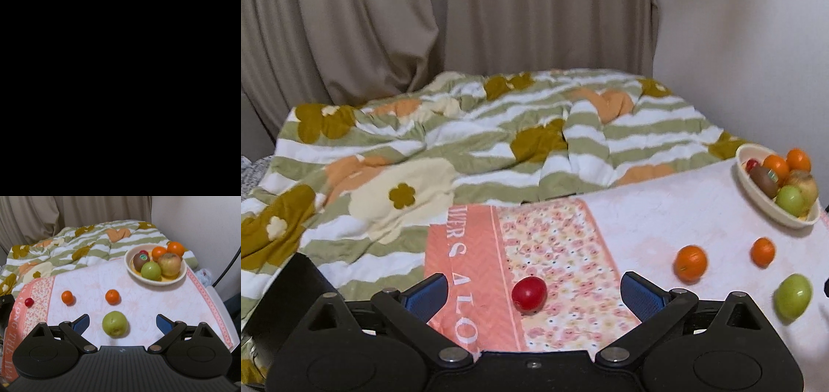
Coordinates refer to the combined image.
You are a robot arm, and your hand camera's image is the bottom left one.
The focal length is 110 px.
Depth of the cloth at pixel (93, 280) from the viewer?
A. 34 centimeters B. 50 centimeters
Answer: A
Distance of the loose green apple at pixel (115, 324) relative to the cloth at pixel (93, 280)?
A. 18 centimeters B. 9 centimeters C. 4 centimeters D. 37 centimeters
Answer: A
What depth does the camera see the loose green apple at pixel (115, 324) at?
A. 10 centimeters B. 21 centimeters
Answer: B
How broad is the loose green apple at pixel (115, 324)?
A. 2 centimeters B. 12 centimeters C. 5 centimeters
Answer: C
